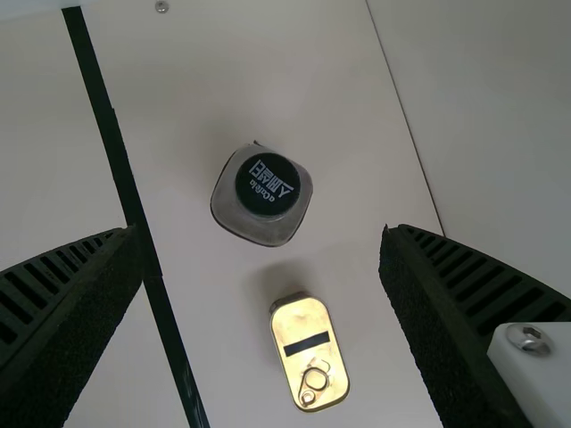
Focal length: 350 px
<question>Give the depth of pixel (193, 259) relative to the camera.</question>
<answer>354 millimeters</answer>
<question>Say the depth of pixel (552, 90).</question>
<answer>233 millimeters</answer>
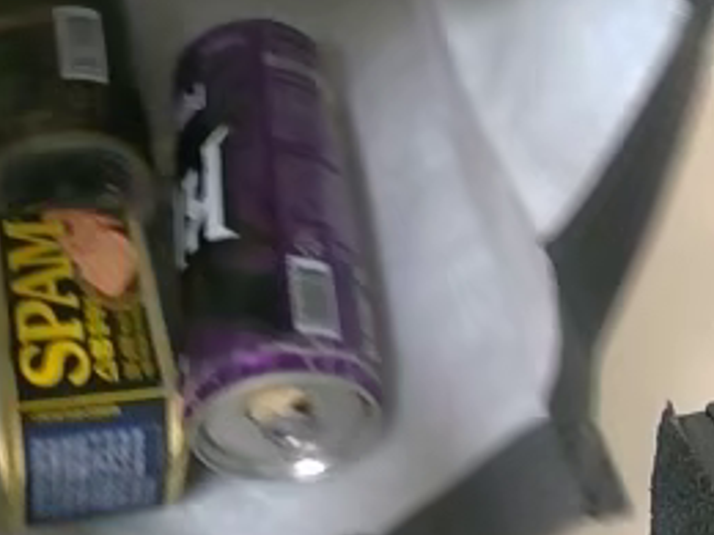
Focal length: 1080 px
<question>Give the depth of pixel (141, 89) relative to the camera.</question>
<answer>365 millimeters</answer>
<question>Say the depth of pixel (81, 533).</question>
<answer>309 millimeters</answer>
